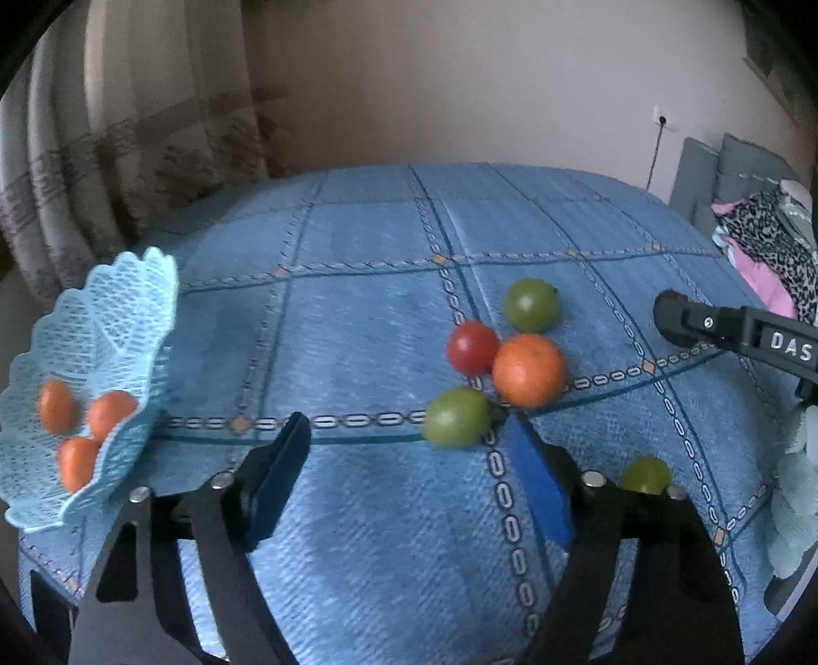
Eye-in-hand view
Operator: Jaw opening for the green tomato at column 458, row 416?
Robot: around 2.8 centimetres
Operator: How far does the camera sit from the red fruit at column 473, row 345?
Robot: around 15.7 centimetres
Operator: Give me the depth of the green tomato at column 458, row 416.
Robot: around 13.0 centimetres
